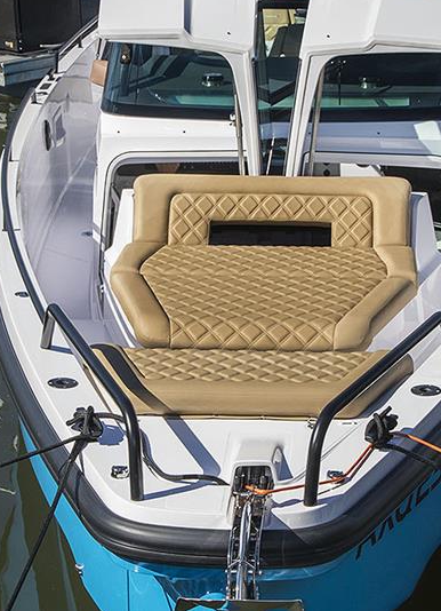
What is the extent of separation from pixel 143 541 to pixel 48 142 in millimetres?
3648

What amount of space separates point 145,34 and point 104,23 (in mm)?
203

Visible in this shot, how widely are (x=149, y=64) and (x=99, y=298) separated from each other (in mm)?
1323

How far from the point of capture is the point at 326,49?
6281mm

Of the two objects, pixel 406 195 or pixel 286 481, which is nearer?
pixel 286 481

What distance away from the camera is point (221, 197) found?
20.3 ft

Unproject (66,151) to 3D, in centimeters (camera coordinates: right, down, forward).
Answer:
(-82, -82, 791)

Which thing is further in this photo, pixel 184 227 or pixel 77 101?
pixel 77 101

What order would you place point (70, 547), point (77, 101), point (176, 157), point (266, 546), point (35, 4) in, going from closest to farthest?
point (266, 546) < point (70, 547) < point (176, 157) < point (77, 101) < point (35, 4)

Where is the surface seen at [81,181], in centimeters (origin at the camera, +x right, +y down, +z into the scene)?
(-71, -64, 760)

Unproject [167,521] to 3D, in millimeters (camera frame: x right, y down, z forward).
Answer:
(-155, 631, 4381)

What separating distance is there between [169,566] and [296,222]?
7.12ft

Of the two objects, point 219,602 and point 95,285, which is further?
point 95,285

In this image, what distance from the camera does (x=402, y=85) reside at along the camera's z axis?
685 centimetres

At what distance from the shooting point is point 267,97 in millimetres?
6942

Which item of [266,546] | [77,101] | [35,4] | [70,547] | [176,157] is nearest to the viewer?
[266,546]

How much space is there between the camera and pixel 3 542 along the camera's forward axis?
6386 mm

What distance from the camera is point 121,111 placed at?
22.6ft

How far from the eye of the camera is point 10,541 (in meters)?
6.40

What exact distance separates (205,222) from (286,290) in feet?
1.92

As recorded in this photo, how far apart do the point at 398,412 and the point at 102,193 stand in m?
2.24

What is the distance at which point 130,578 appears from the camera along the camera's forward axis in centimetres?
483

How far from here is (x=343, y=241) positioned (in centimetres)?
612
